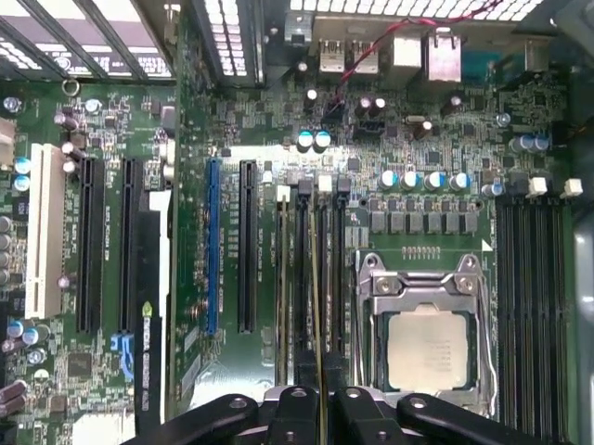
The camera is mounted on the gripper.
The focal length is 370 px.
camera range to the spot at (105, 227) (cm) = 19
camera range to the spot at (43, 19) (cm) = 14
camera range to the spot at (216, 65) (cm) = 18
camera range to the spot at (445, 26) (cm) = 18
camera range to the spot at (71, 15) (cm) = 14
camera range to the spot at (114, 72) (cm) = 19
